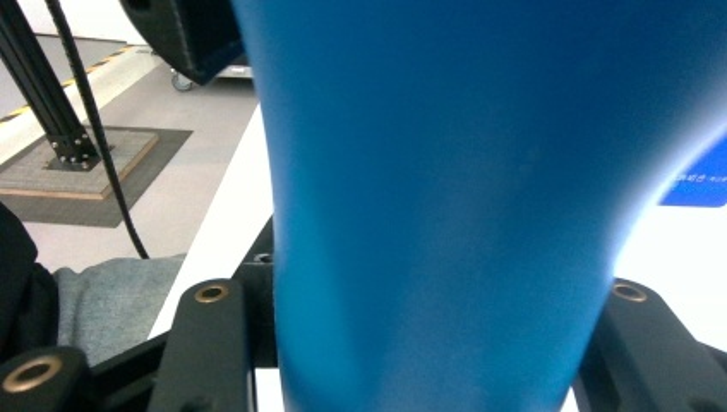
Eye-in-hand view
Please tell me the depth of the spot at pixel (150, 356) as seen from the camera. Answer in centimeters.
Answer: about 7.0 cm
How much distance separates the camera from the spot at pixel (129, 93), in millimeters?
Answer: about 1840 mm
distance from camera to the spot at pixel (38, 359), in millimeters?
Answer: about 59 mm
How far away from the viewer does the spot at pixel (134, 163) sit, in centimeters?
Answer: about 136.6 cm
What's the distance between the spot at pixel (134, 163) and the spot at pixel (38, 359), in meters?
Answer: about 1.538 m
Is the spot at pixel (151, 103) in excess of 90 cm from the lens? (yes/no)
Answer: yes
